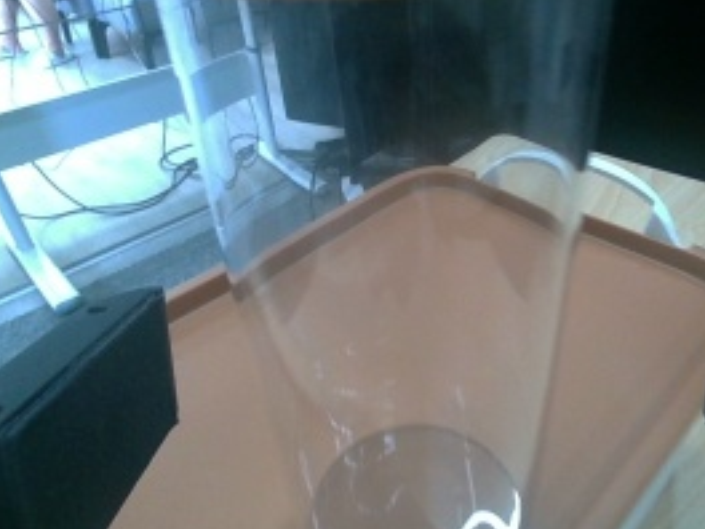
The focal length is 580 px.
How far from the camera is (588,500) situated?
158 mm

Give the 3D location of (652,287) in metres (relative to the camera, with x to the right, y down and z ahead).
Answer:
(0.121, 0.009, 0.225)

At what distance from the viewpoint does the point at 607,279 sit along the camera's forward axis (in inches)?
9.13

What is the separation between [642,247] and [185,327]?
194 mm

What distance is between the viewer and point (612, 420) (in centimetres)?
17.7

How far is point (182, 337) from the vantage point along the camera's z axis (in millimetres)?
232

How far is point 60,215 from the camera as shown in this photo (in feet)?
6.184

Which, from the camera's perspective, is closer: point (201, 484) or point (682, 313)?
point (201, 484)

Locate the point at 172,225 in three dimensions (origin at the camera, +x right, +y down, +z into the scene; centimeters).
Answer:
(-54.7, -11.8, 181.0)

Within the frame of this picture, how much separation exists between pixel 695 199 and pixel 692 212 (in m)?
0.021

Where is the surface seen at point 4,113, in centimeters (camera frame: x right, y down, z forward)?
(-89.9, -39.0, 155.8)

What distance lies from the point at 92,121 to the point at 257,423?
1.758 metres

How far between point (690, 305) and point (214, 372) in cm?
18.1

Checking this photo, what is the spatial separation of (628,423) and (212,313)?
161 mm

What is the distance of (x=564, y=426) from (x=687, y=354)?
0.057 m

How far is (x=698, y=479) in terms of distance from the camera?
252mm

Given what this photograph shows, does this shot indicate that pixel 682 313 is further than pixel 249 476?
Yes

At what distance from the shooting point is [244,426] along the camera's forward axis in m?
0.194

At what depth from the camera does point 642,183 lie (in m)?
0.469

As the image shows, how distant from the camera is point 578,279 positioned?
234mm
